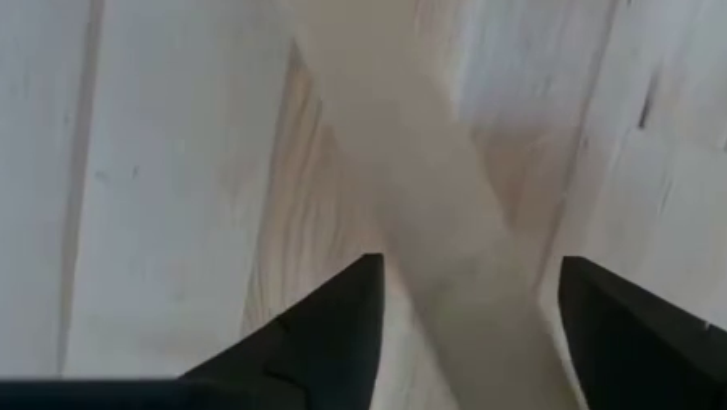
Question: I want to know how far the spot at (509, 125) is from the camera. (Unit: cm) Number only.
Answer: 13.4

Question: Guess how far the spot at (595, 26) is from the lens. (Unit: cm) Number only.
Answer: 12.7

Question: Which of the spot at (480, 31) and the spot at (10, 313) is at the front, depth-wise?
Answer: spot at (480, 31)

